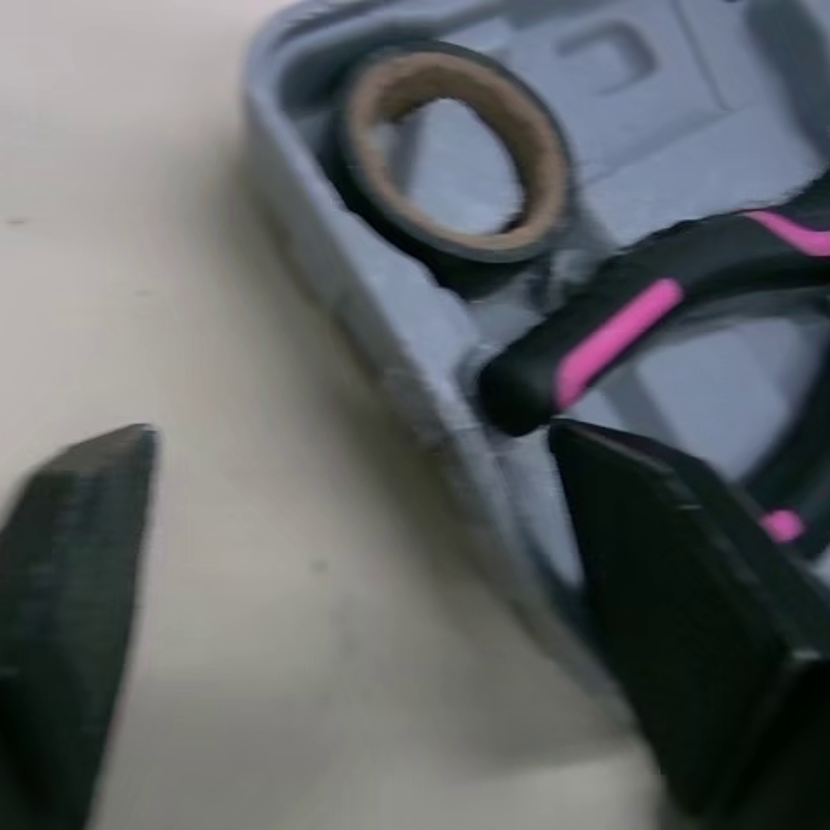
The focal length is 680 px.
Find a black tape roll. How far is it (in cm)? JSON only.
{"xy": [407, 76], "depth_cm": 10.6}
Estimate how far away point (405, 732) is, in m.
0.100
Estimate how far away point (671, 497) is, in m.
0.070
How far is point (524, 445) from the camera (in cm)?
9.8
